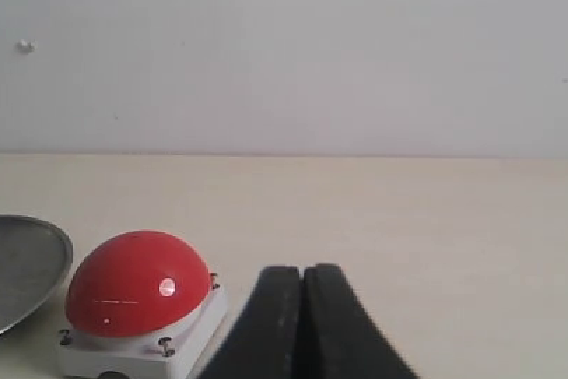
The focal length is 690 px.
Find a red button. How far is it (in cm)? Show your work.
Pixel: (143, 280)
Endpoints: (65, 303), (204, 263)
Apparent size = sqrt((204 - 65)^2 + (303 - 263)^2) = 145 px
True size: about 8.8 cm
Distance from the camera = focal length * true size / apparent size = 690 * 8.8 / 145 = 41.9 cm
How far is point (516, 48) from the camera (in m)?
0.649
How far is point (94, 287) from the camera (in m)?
0.425
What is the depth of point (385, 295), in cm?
49.1
